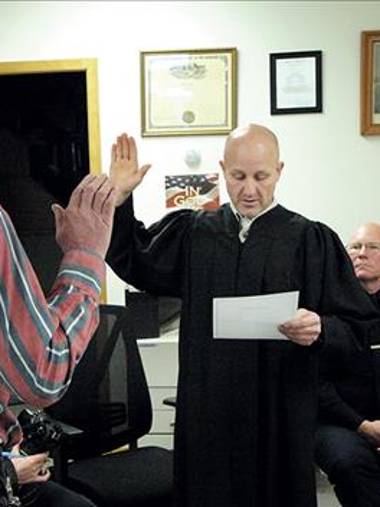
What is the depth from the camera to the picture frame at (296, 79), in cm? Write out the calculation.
Opposite edges: (296, 51), (296, 114)
Actual size across the line of sight ≈ 32.6 cm
Size in the image = 114 - 51 = 63 px
Focal length ≈ 720 px
Distance from the camera = focal length · actual size / size in the image = 720 · 32.6 / 63 = 372.6 cm
